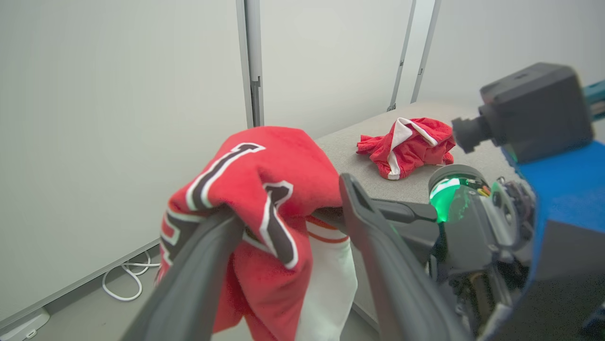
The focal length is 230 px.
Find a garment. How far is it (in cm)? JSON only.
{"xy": [417, 143], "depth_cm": 46.0}
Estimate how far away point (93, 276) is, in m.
0.60
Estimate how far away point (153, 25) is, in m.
0.51
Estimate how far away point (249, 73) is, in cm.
75.5
